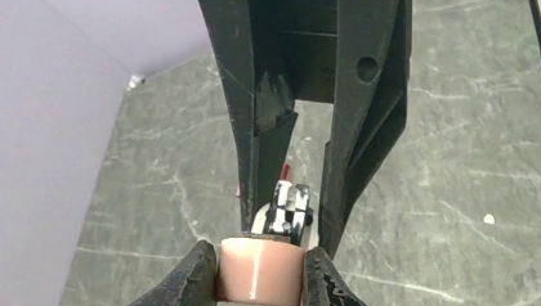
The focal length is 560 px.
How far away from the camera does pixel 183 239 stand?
73.7 cm

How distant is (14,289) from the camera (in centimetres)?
77.9

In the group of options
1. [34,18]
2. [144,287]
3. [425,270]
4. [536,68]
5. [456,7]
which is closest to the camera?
[425,270]

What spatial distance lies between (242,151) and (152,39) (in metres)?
0.850

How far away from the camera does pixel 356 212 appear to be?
1.946 ft

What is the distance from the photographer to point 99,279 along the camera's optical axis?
31.27 inches

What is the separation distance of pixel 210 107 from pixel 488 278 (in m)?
0.519

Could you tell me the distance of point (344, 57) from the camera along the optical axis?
20.4 cm

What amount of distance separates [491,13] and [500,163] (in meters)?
0.206

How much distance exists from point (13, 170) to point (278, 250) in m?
0.795

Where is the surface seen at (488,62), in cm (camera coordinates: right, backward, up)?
(23.6, -59.9, 9.7)

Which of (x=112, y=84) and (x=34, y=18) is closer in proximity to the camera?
(x=34, y=18)

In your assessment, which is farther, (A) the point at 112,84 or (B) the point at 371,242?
(A) the point at 112,84

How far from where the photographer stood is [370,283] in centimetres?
53.4

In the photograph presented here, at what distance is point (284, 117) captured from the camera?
0.252 m

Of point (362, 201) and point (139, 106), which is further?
point (139, 106)

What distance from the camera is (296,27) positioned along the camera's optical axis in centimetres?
23.3

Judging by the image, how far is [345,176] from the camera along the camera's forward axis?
0.727 feet

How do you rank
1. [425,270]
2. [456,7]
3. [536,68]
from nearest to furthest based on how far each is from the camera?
[425,270] → [536,68] → [456,7]

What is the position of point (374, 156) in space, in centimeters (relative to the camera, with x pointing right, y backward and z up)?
(4.6, -24.7, -0.2)

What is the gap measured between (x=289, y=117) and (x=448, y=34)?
0.462 meters

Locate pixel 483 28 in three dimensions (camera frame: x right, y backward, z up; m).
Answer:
(0.241, -0.630, 0.140)

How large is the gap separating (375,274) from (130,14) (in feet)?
2.189
